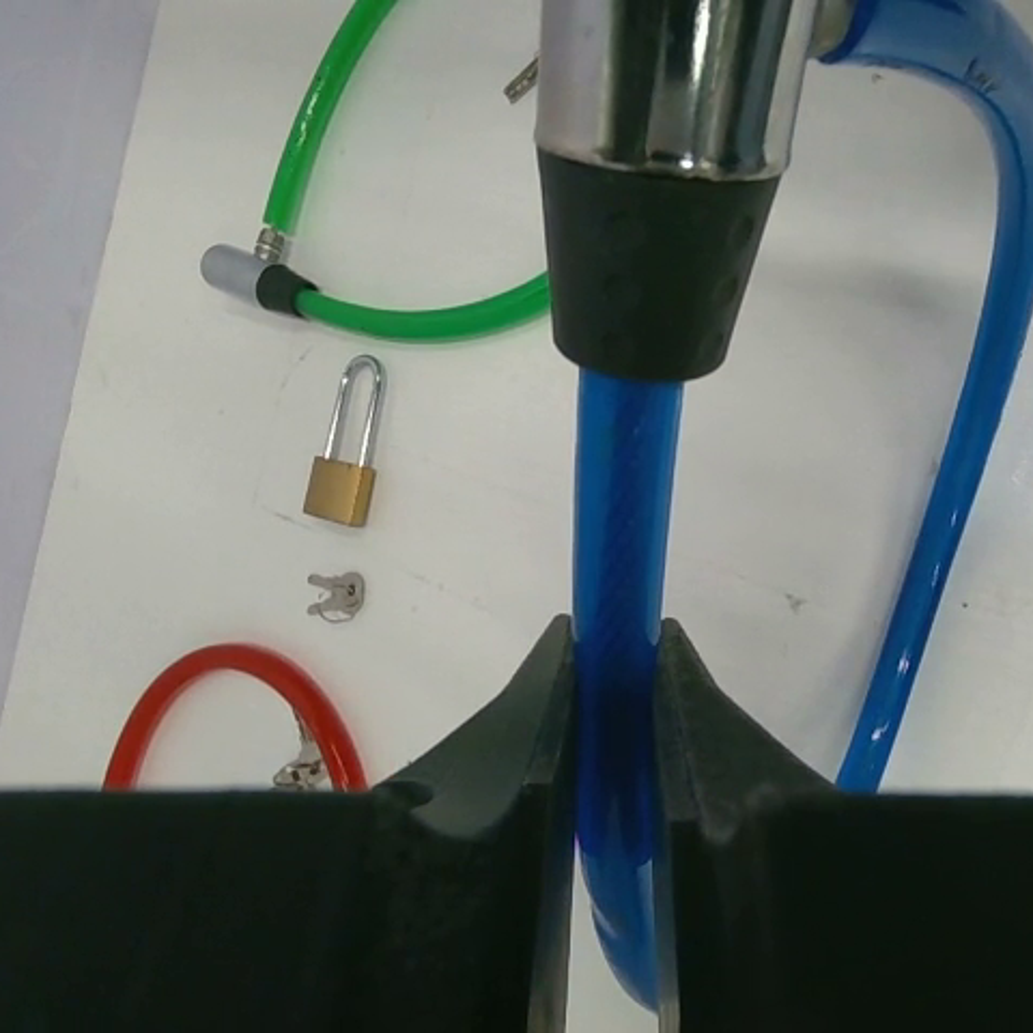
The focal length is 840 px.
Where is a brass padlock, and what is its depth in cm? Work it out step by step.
Position in the image: (341, 485)
Edge pixels: (333, 522), (369, 356)
Size in pixels = sqrt((369 - 333)**2 + (522 - 356)**2) = 170 px
Real size ~ 7.4 cm
Distance = focal length * real size / size in pixels = 840 * 7.4 / 170 = 36.6 cm
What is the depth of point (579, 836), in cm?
12.1
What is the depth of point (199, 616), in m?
0.413
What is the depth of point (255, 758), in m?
0.391
